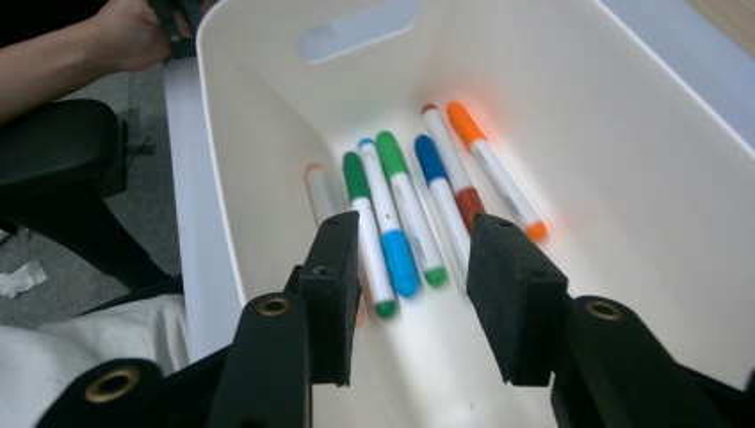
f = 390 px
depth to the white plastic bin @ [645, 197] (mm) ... 189
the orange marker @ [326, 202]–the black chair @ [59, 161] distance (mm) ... 242
